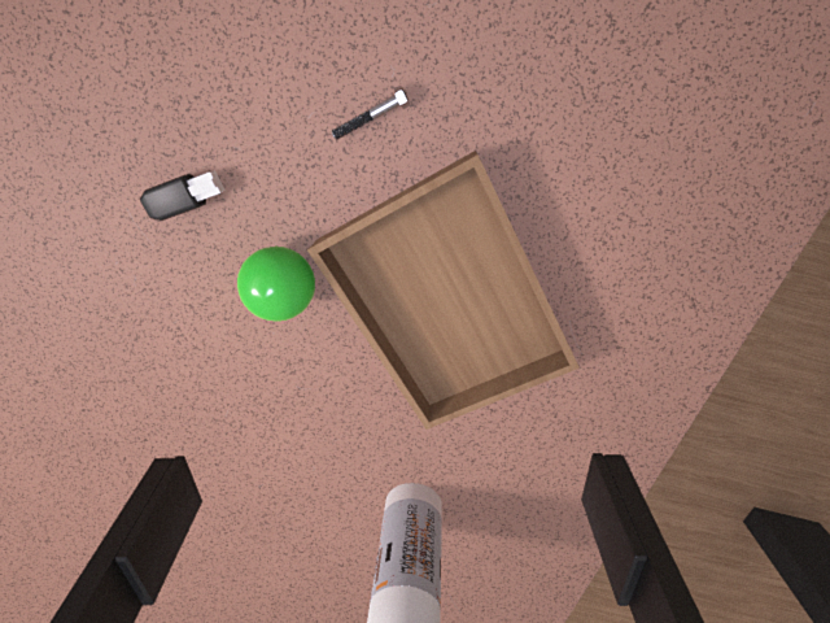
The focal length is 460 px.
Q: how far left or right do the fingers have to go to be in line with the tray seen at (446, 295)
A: right 2.4 cm
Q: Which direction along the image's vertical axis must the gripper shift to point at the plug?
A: up
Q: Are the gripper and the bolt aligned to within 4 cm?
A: no
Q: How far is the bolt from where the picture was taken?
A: 23.5 cm
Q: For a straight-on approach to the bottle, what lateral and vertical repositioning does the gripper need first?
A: right 0.1 cm, then down 19.2 cm
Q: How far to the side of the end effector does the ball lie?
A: left 6.9 cm
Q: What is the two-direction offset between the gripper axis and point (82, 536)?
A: left 28.6 cm, then down 28.1 cm
